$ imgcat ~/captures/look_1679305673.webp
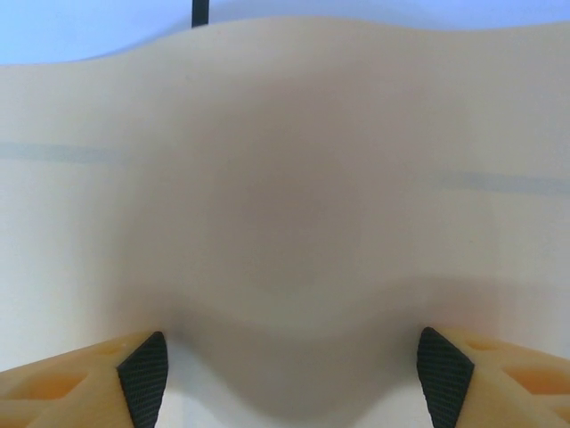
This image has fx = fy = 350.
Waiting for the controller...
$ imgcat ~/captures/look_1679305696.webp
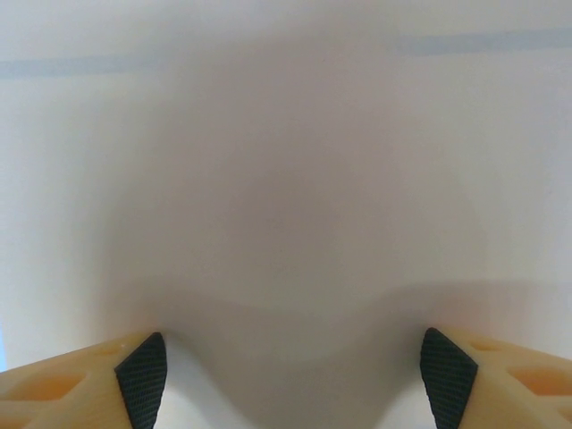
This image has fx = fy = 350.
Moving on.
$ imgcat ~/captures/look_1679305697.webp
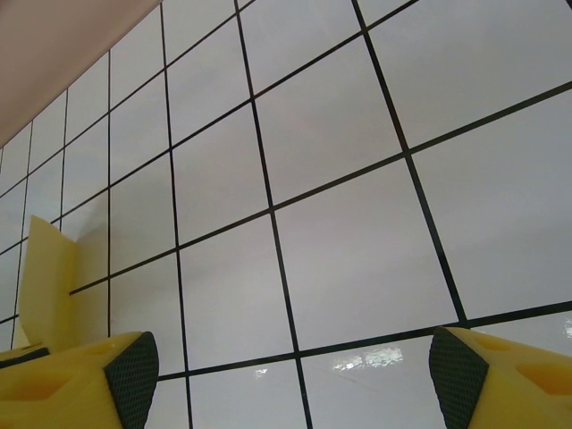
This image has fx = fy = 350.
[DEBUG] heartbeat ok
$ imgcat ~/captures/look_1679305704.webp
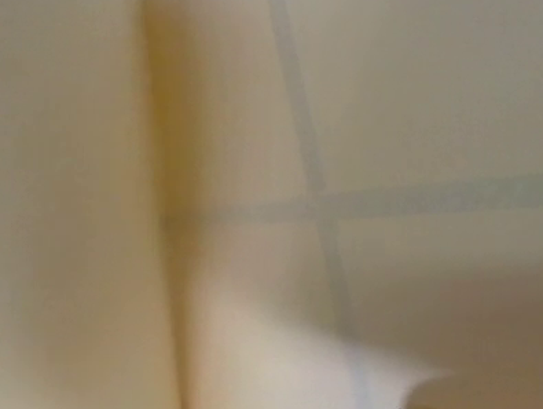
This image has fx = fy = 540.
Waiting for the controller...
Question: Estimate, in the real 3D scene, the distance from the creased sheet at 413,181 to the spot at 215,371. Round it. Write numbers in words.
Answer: Seven centimetres

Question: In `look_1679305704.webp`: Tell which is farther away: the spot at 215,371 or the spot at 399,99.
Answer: The spot at 215,371

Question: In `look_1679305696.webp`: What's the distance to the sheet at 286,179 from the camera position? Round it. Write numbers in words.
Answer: Nine centimetres

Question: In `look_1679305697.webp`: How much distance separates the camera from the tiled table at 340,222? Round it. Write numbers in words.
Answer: Twenty-two centimetres

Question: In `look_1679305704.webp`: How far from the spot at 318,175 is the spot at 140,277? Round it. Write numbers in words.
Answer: Five centimetres

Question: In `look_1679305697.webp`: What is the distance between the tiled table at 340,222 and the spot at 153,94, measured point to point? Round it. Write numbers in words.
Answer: Twenty-seven centimetres

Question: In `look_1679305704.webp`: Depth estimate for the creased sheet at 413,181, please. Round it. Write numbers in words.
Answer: Eight centimetres

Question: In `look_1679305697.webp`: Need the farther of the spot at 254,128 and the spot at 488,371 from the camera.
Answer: The spot at 254,128

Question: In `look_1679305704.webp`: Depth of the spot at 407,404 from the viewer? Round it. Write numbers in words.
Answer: Nine centimetres

